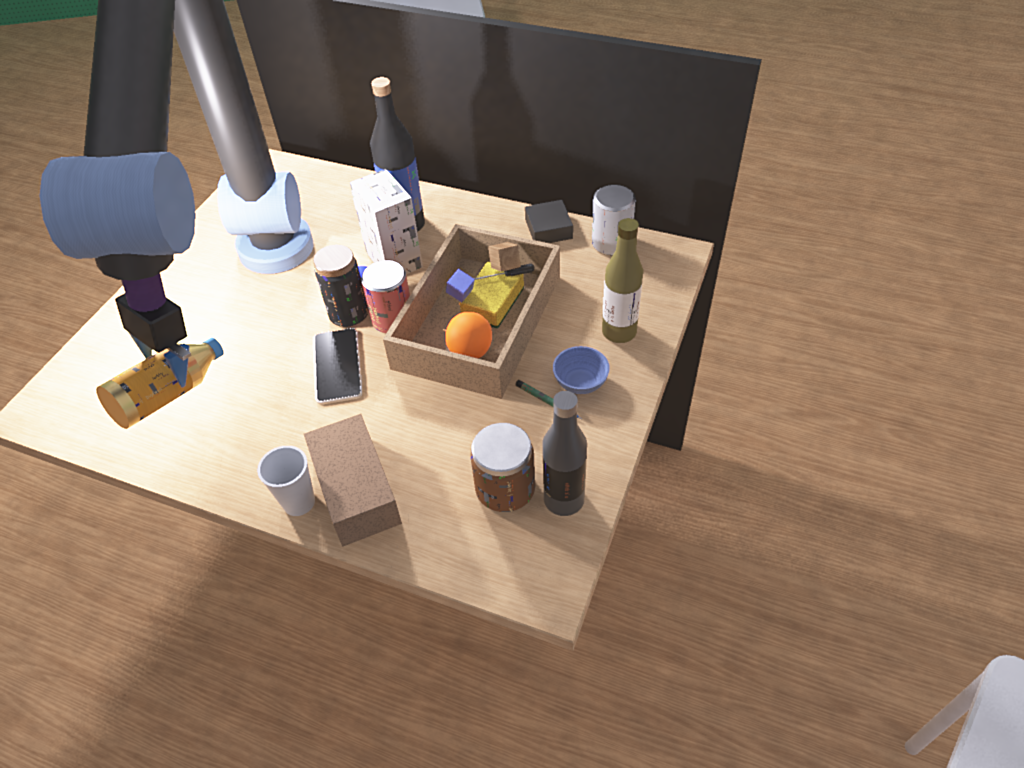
Q1. Between the bottle at (564, 458) and pixel (488, 264), which is at greater depth?
A1. pixel (488, 264)

Q2. Pixel (47, 220) vs the box at (352, 480): is the first one farther from the camera? Answer yes or no.
A2. No.

Q3. Compute the depth of the jar at (503, 467) in camera coordinates. In feet, please. Number only.
A3. 3.6

